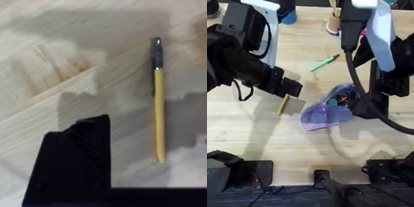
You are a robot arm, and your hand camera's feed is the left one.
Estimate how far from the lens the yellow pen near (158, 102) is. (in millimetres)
266
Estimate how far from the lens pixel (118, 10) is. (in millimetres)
250
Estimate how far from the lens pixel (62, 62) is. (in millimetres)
256
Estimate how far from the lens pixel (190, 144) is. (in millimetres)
288
